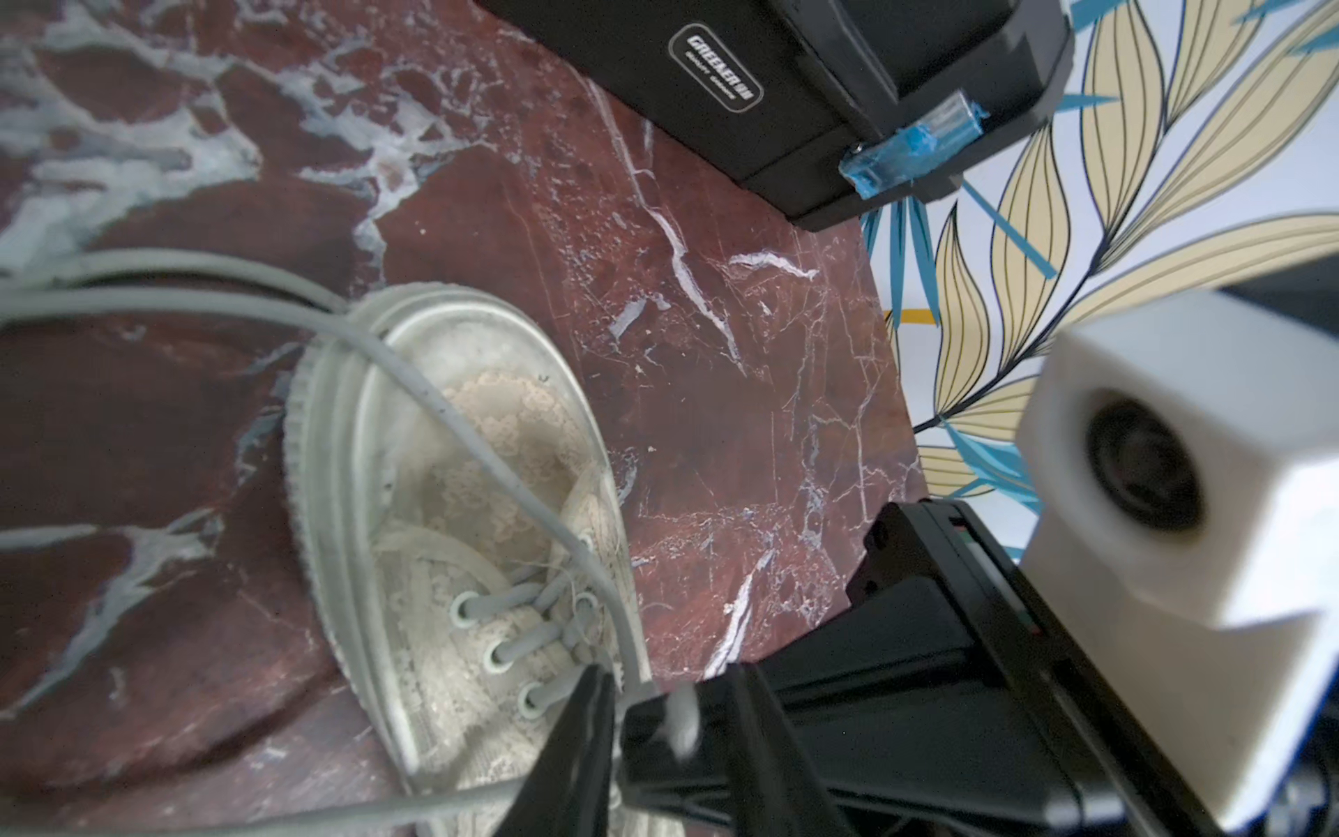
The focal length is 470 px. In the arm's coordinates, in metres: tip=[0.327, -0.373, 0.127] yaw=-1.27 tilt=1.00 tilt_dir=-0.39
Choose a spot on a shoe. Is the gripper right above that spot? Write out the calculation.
Shoe: at (467, 623)
Where the gripper would land: (531, 642)
Gap right in the image ≈ -0.016 m
Gap up in the image ≈ 0.006 m
Image right, in the arm's axes = (cos(yaw), sin(yaw)) = (cos(-1.27), sin(-1.27)) = (0.296, -0.955)
Image up, in the arm's axes = (-sin(yaw), cos(yaw)) = (0.955, 0.296)
Move = gap right × image right + gap up × image up = -0.016 × (0.296, -0.955) + 0.006 × (0.955, 0.296) = (0.001, 0.017) m
Goal = tip + move = (0.327, -0.373) + (0.001, 0.017) = (0.328, -0.356) m
Length of the move = √(0.001² + 0.017²) = 0.017 m
Lined up (within 0.02 m)? 0.017 < 0.02, so yes
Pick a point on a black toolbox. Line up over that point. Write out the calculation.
Black toolbox: at (774, 82)
Where the gripper would land: (531, 642)
Gap right in the image ≈ 0.108 m
Gap up in the image ≈ 0.245 m
Image right, in the arm's axes = (cos(yaw), sin(yaw)) = (cos(-1.27), sin(-1.27)) = (0.296, -0.955)
Image up, in the arm's axes = (-sin(yaw), cos(yaw)) = (0.955, 0.296)
Move = gap right × image right + gap up × image up = 0.108 × (0.296, -0.955) + 0.245 × (0.955, 0.296) = (0.266, -0.031) m
Goal = tip + move = (0.327, -0.373) + (0.266, -0.031) = (0.593, -0.404) m
Length of the move = √(0.266² + (-0.031)²) = 0.268 m
Lined up before the move (within 0.02 m)? 0.268 ≥ 0.02, so no
